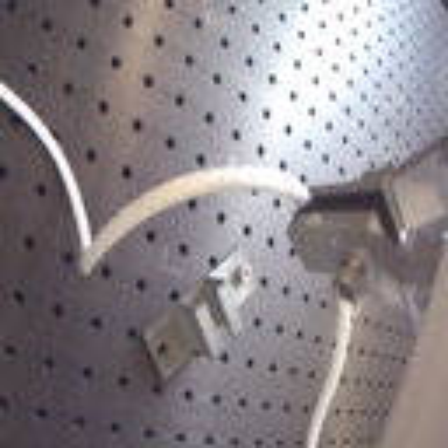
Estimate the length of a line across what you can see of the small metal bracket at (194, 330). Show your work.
Real size ≈ 8.2 cm
Edge pixels: (157, 365), (251, 277)
Apparent size = √((251 − 157)² + (365 − 277)²) = 129 px
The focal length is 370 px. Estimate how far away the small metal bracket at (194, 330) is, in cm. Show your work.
Distance = focal length × real size ÷ apparent size = 370 × 8.2 ÷ 129 = 23.5 cm
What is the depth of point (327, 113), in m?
0.331
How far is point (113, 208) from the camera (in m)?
0.218
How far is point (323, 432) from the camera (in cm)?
32.7
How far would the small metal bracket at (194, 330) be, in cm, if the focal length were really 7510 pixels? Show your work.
Distance = focal length × real size ÷ apparent size = 7510 × 8.2 ÷ 129 = 477.4 cm
